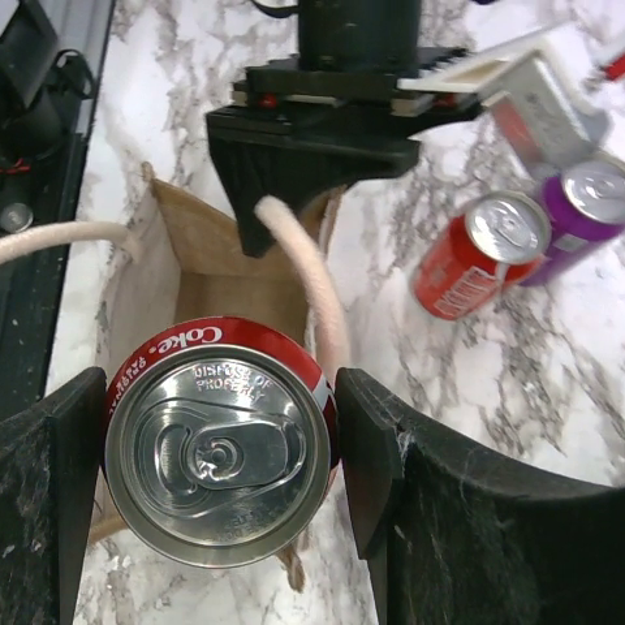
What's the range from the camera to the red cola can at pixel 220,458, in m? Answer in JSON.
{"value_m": 0.119}
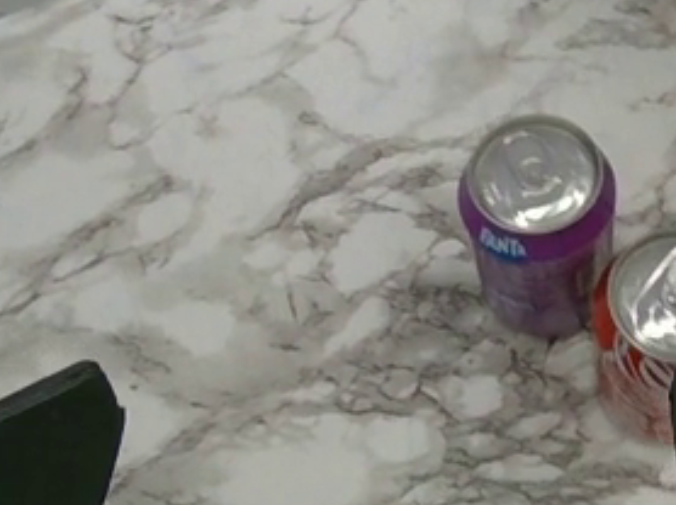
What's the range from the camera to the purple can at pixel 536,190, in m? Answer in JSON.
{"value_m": 0.377}
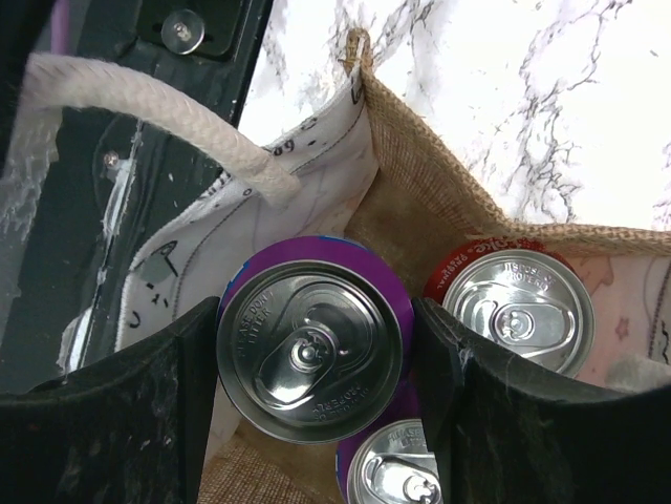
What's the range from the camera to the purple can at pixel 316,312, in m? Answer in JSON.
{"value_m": 0.119}
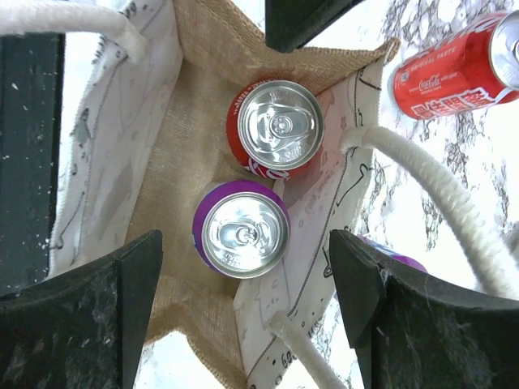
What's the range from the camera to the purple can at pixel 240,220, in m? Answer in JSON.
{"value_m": 0.194}
